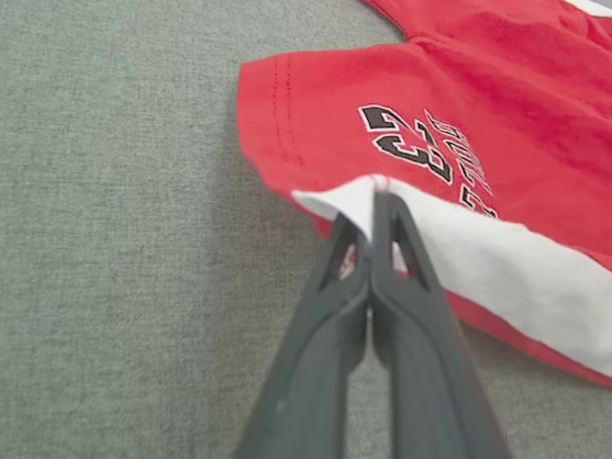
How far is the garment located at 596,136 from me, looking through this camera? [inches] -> 9.0 in from the camera.
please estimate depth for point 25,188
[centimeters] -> I'd estimate 16.1 cm.
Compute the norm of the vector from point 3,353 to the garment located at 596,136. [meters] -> The distance is about 0.230 m.
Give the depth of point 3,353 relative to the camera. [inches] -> 5.5 in or so.
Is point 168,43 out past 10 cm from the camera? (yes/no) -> yes
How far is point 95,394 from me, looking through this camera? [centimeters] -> Close to 13.9 cm.
